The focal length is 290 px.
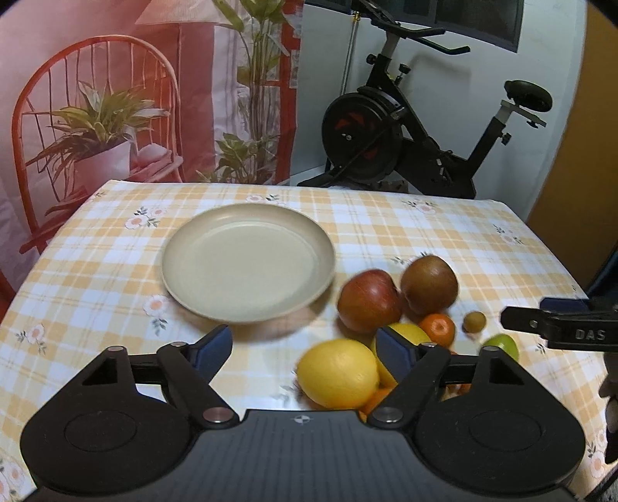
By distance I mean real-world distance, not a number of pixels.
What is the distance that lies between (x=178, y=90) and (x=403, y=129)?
1.026 m

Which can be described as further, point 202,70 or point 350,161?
point 350,161

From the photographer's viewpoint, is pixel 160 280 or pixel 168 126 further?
pixel 168 126

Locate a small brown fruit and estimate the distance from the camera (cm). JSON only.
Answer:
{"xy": [474, 321], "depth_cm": 26.9}

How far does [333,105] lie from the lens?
1340mm

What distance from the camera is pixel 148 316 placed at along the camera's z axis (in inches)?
10.52

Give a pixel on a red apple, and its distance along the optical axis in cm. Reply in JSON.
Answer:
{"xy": [369, 301], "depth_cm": 24.3}

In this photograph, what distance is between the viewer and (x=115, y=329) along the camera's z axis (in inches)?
9.75

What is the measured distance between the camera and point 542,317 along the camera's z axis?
147 mm

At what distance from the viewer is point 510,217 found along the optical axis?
506 mm

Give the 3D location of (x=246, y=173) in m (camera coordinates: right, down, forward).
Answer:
(-0.187, -0.292, 0.918)

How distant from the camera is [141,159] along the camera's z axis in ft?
1.863

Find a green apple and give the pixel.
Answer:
[502,344]

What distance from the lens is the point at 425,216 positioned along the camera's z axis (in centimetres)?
46.0

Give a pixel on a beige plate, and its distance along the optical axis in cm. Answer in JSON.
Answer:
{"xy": [247, 263], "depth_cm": 33.3}

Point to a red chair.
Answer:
(22,164)

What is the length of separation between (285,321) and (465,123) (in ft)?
4.632

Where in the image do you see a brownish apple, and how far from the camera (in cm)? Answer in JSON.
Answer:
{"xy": [429, 284], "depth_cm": 26.8}

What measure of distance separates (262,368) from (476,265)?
332 millimetres

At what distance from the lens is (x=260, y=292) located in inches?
11.91

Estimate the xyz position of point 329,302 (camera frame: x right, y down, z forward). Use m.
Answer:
(0.028, 0.044, 0.304)

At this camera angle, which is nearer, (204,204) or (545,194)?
(204,204)

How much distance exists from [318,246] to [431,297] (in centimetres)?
14.6
